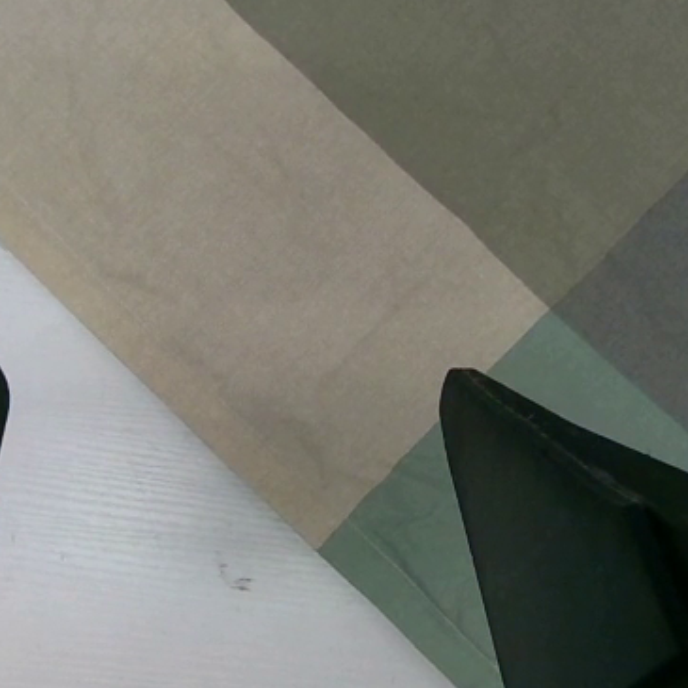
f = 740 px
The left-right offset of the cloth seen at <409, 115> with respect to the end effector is 3 in right.
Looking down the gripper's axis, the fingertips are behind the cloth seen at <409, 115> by 8 in.
